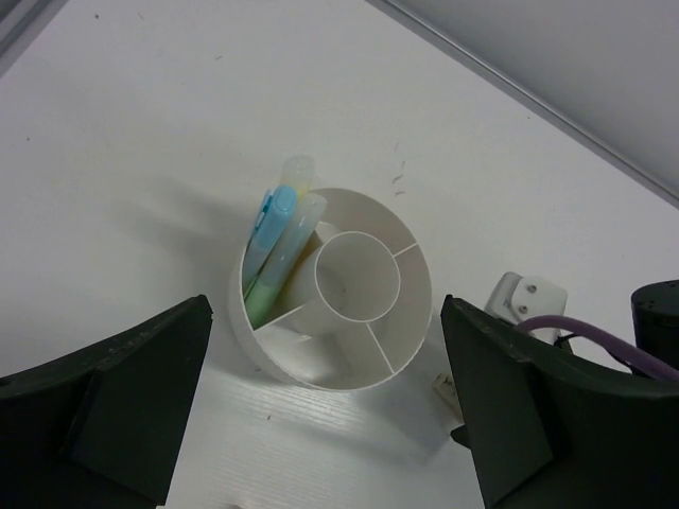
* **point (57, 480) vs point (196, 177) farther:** Point (196, 177).
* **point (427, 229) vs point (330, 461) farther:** Point (427, 229).
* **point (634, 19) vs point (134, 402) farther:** Point (634, 19).
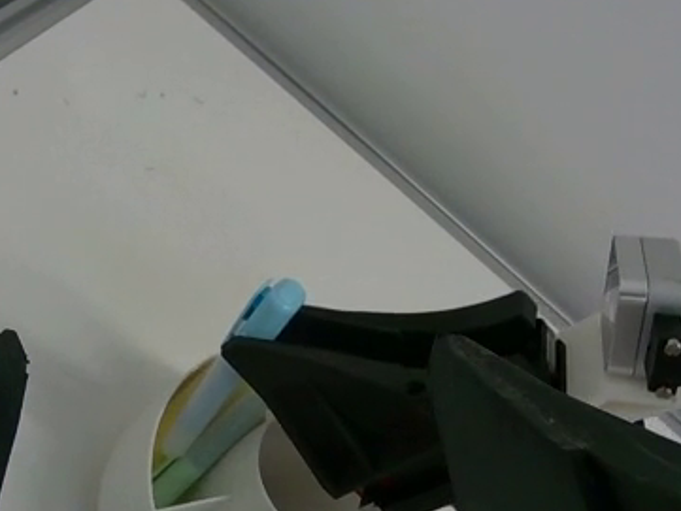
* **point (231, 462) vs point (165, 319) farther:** Point (165, 319).
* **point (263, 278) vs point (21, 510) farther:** Point (263, 278).
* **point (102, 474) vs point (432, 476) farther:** Point (102, 474).
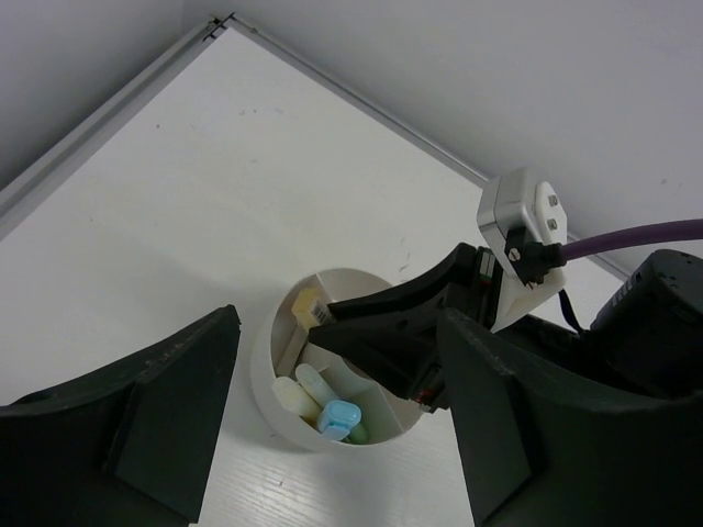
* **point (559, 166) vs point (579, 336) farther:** Point (559, 166).
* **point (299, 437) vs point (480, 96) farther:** Point (480, 96).
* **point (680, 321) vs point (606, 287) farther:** Point (606, 287).
